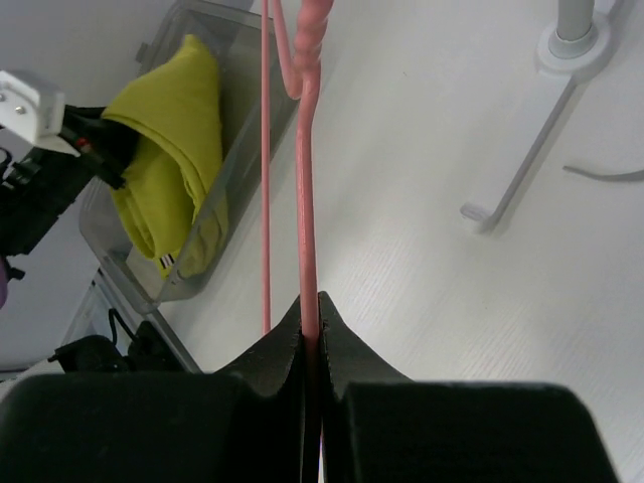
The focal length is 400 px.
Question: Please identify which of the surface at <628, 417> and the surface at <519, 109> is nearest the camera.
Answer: surface at <628, 417>

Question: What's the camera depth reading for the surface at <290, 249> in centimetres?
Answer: 51.8

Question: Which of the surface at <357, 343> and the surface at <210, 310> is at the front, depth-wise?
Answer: surface at <357, 343>

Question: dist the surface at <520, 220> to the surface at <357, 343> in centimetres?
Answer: 32.3

